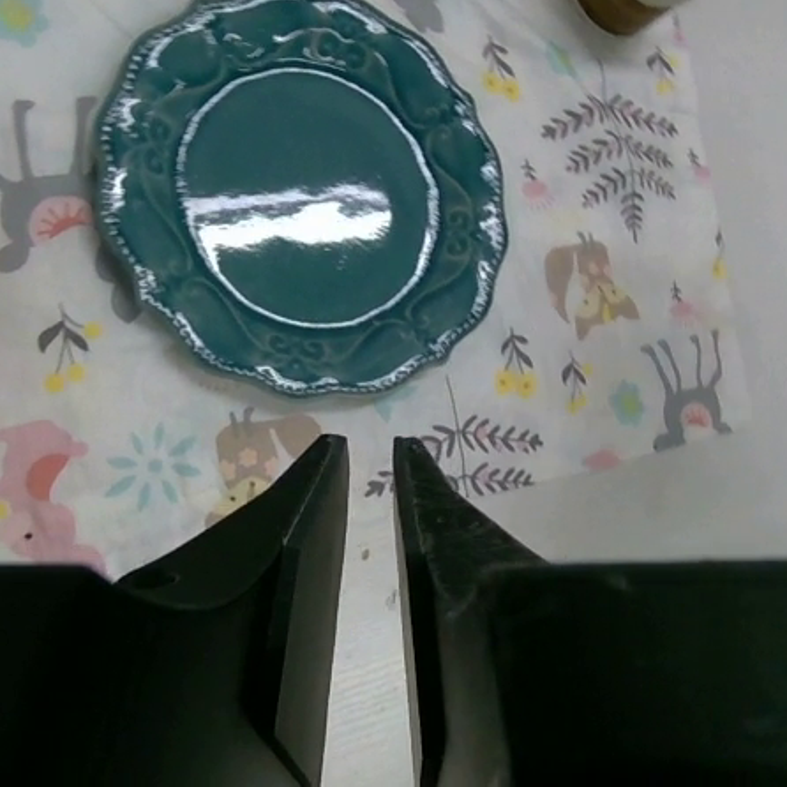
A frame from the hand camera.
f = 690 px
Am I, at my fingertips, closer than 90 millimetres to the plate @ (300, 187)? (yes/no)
no
